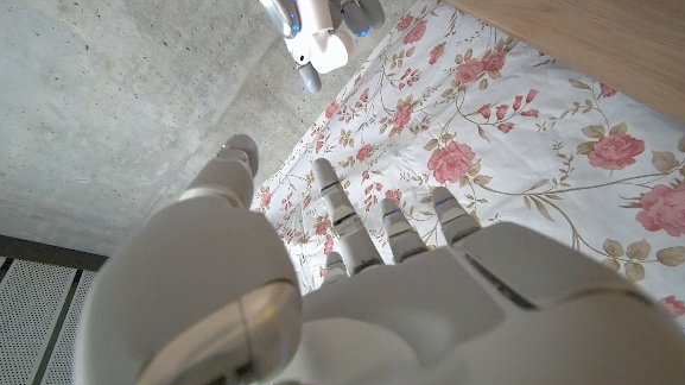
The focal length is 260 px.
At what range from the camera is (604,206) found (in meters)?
0.34

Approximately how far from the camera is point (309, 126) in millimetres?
1048

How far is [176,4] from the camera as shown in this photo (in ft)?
2.30

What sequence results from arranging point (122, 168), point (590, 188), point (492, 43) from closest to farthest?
point (590, 188) → point (492, 43) → point (122, 168)

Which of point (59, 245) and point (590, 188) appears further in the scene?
point (59, 245)

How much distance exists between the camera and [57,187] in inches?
35.19

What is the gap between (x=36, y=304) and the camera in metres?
0.90

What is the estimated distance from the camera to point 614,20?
29.8 centimetres

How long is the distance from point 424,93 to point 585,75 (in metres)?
0.28

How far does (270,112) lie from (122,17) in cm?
44.4

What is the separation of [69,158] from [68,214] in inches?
10.05

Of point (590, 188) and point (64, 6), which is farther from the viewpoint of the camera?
point (64, 6)

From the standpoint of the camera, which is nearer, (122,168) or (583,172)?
(583,172)

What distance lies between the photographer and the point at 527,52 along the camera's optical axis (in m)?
0.49

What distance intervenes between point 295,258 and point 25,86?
2.791ft

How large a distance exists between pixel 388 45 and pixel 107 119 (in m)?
0.89

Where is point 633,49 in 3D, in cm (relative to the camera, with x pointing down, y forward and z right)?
(-14.3, 30.2, 31.6)

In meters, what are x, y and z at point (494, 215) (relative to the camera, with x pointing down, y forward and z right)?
(0.034, 0.421, 0.238)

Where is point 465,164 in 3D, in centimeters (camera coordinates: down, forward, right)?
(-4.6, 48.5, 22.2)

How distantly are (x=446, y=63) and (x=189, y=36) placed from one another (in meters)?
0.70

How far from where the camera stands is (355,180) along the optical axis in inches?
26.39

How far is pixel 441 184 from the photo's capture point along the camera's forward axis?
20.02 inches

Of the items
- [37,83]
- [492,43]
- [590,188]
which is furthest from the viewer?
[37,83]
